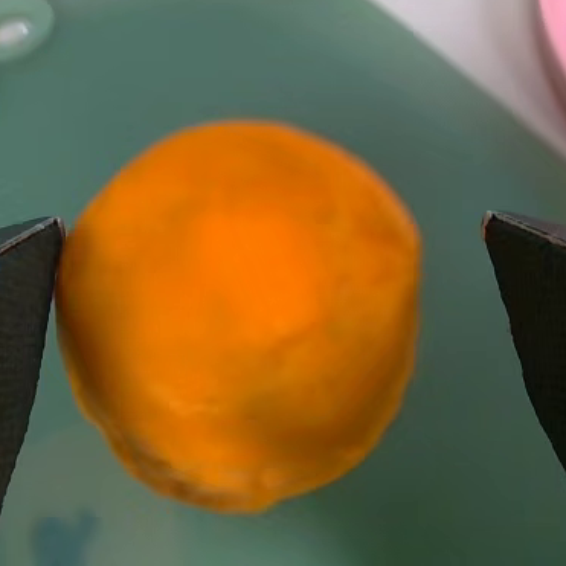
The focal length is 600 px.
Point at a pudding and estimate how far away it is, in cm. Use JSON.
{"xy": [240, 305], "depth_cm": 8.2}
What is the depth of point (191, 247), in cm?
8.8
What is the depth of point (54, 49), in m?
0.20
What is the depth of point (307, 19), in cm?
19.7
